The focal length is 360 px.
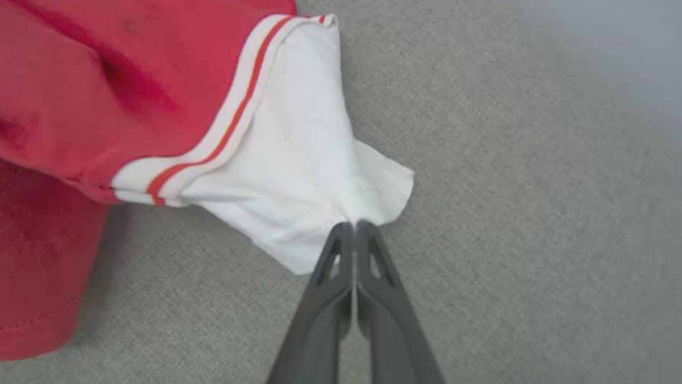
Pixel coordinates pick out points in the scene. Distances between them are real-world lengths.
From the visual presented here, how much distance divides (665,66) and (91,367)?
54.7 cm

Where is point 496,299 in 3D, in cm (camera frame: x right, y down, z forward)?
(8.1, 5.6, 17.9)

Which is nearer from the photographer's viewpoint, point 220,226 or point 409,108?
point 220,226

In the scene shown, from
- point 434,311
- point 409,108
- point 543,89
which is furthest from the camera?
point 543,89

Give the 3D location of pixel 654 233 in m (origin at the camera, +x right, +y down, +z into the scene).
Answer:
(0.193, 0.025, 0.206)

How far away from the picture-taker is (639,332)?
0.18 meters

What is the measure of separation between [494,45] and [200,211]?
214 millimetres

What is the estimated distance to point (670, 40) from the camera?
1.123ft

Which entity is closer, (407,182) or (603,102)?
(407,182)

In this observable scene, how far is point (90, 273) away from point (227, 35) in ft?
0.46

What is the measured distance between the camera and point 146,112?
182 millimetres

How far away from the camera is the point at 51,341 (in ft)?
0.48

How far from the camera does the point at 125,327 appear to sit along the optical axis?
0.529 feet

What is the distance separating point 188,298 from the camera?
0.544 feet

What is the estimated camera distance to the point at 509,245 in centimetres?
18.9

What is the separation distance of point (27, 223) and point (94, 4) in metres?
0.13

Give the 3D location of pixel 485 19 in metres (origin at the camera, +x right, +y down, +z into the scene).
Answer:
(0.100, -0.121, 0.248)

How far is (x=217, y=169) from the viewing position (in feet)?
0.52

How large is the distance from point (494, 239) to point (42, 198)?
216 millimetres

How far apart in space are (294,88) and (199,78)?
56mm

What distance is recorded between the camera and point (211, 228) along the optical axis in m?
0.17

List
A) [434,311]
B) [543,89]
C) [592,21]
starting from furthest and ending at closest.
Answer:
[592,21] → [543,89] → [434,311]

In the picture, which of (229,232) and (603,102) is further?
(603,102)
